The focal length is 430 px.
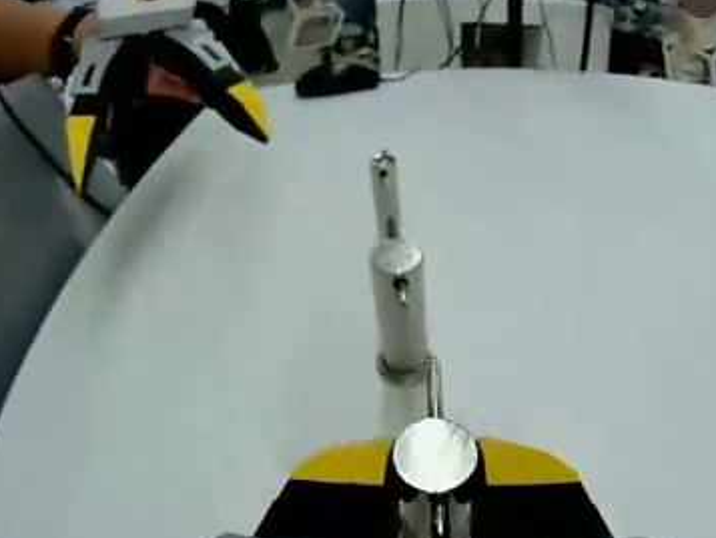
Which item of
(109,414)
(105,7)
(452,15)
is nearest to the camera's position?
(109,414)

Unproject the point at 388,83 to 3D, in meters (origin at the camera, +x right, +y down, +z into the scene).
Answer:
(0.034, -0.244, 0.524)

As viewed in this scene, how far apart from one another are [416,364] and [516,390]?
4.5cm

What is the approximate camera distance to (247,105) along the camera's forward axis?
0.862 ft

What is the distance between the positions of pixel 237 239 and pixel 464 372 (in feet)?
0.572

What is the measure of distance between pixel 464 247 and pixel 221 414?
162mm

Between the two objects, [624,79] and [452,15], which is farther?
[452,15]

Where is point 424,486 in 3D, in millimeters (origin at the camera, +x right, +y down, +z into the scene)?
(13, 50, 87)

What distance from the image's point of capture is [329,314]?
8.57 inches

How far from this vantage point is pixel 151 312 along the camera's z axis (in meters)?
0.234

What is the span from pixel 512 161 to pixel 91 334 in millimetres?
334

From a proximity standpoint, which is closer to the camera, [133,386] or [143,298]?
[133,386]

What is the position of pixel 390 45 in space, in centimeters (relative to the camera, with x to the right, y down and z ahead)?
(11.8, -101.8, 175.2)

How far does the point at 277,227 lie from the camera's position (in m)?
0.285

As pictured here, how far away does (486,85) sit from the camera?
49.0cm

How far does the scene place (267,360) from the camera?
199 mm

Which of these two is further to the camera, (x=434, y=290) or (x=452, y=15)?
(x=452, y=15)

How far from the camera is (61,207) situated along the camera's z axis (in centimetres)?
29.7

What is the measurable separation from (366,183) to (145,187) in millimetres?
218

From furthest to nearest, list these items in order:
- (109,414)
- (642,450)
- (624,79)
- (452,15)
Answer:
(452,15), (624,79), (109,414), (642,450)

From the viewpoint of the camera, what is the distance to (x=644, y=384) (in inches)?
6.07

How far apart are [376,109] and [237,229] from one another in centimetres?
23.7

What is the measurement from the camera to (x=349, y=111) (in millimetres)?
446
